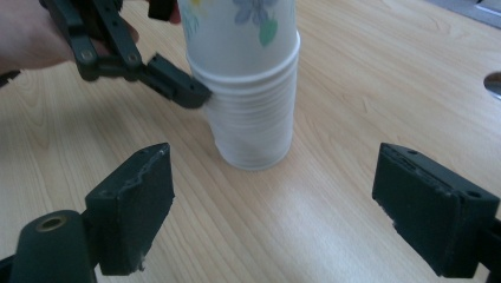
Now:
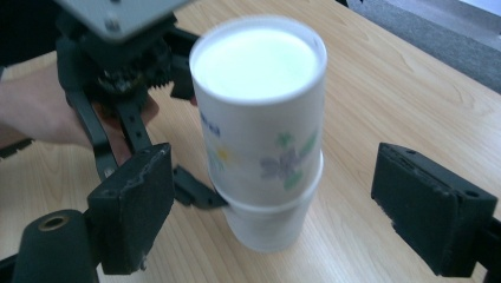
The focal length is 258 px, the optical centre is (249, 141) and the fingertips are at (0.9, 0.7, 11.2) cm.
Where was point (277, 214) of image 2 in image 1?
[259, 92]
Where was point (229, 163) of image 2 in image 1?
[203, 9]
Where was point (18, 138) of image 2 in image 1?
[1, 70]
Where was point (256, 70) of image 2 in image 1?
out of view
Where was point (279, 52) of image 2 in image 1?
out of view
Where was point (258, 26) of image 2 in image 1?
out of view
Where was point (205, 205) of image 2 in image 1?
[187, 94]
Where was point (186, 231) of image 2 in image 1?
[174, 159]
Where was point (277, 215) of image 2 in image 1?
[259, 95]
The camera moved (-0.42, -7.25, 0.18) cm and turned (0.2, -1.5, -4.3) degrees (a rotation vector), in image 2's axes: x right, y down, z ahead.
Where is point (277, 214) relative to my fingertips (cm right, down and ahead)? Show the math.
Match in image 1: (259, 92)
Lens distortion: small
With the camera's turn undone = (259, 92) rotated by (-0.2, 1.5, 4.3) degrees = (269, 94)
Parallax in y = 94 - 214 = -120 px
Pixels from centre = 94 - 141 = -47 px
Depth = (focal length × move down - pixels from centre × move ahead) / parallax = (258 × (-7.25) - (-47) × 0.18) / (-120) = (-1870.5 - (-8.46)) / (-120) = -1862.04 / (-120) = 15.5 cm
Right of the camera = (x - centre x) × depth / focal length = (277 - 249) × 15.5 / 258 = 1.7 cm
Down from the camera = (y - centre y) × depth / focal length = (214 - 141) × 15.5 / 258 = 4.4 cm
Offset = (right, down, depth) - fingertips = (1.7, 4.4, 15.5) - (0.9, 0.7, 11.2) = (0.8, 3.7, 4.3) cm
Is that point where the fingertips would close? no
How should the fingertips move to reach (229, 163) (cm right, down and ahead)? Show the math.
Match in image 1: (203, 9)
Lens distortion: small
With the camera's turn undone = (203, 9) rotated by (-0.2, 1.5, 4.3) degrees = (220, 8)
Parallax in y = 8 - 163 = -155 px
Pixels from centre = 8 - 141 = -133 px
Depth = (focal length × move down - pixels from centre × move ahead) / parallax = (258 × (-7.25) - (-133) × 0.18) / (-155) = (-1870.5 - (-23.94)) / (-155) = -1846.56 / (-155) = 11.9 cm
Right of the camera = (x - centre x) × depth / focal length = (229 - 249) × 11.9 / 258 = -0.9 cm
Down from the camera = (y - centre y) × depth / focal length = (163 - 141) × 11.9 / 258 = 1.0 cm
Offset = (right, down, depth) - fingertips = (-0.9, 1.0, 11.9) - (0.9, 0.7, 11.2) = (-1.8, 0.3, 0.7) cm
Is that point where the fingertips would close? maybe
